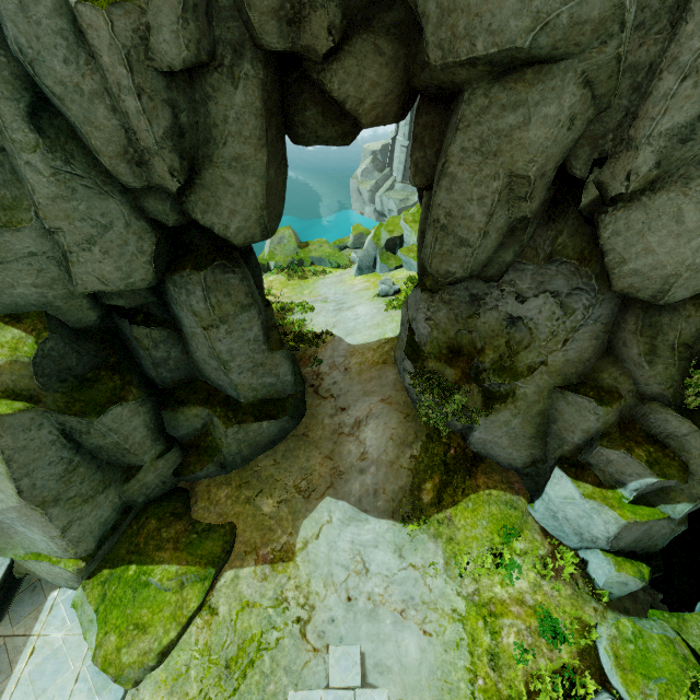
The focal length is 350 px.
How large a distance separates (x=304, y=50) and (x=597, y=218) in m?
6.22

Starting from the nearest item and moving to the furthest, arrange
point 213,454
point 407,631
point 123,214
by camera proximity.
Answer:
1. point 123,214
2. point 407,631
3. point 213,454

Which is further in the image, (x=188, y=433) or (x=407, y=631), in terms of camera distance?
(x=188, y=433)

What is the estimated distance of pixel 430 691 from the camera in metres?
8.55

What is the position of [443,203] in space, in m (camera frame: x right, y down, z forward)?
(1.95, -3.05, 7.30)

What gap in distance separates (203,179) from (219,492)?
9.56 meters

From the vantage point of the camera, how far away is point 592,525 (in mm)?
8703

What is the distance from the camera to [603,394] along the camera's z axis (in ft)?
27.8

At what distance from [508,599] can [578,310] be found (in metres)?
7.73

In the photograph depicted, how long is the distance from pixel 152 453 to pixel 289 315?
10046mm

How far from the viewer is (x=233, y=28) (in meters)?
5.89

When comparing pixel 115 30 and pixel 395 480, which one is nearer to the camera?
pixel 115 30

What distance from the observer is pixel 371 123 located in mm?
7332

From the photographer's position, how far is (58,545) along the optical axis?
31.5 feet

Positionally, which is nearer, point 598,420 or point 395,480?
point 598,420

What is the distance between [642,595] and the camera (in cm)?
964

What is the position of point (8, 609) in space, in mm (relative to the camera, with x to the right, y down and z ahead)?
(-9819, 7462, 10055)

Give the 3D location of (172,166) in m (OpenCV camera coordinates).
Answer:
(-3.43, -3.54, 6.75)

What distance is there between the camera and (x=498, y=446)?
995 cm

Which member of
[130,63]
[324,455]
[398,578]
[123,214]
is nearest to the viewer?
[130,63]

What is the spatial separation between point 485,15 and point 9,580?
56.4 feet

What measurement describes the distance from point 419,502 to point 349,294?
12.8m

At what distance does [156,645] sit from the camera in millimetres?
8914
